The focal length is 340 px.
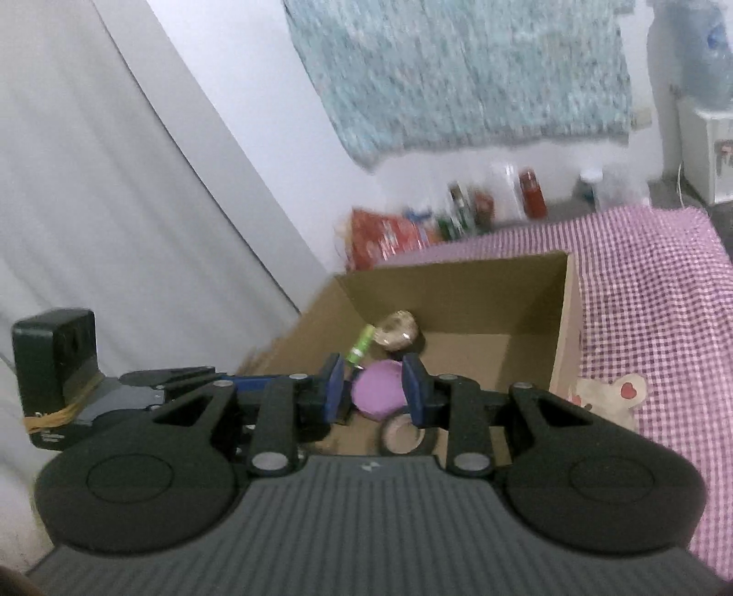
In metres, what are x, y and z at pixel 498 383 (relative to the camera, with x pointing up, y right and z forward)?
(-0.106, 0.133, 0.335)

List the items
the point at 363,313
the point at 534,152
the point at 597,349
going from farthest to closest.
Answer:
the point at 534,152
the point at 363,313
the point at 597,349

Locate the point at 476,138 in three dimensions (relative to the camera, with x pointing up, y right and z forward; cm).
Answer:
(59.2, 42.1, 126.3)

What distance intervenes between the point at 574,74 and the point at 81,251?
183.7 cm

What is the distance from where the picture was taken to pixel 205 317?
1203mm

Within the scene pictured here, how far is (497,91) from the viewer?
109.4 centimetres

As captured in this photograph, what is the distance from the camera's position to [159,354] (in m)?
1.044

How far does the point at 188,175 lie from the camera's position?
3.758 ft

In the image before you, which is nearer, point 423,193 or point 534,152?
point 534,152

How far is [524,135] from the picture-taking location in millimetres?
1169

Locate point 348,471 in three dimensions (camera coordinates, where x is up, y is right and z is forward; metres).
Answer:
(-0.034, -0.004, 0.055)

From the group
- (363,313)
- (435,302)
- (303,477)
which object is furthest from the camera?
(363,313)

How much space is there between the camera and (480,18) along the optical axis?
0.916 metres

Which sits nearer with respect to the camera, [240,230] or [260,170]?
[260,170]

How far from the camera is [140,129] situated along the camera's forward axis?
978mm

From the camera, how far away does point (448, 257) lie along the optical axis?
58.8 cm

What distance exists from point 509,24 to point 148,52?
4.285 ft

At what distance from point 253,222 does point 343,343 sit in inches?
35.12

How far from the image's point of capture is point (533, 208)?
127.1 centimetres

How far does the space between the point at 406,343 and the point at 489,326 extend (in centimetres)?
10.5

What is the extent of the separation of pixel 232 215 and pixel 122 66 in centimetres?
82.8

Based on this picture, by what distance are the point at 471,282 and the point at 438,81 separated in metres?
1.136

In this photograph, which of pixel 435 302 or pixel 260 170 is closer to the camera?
pixel 435 302
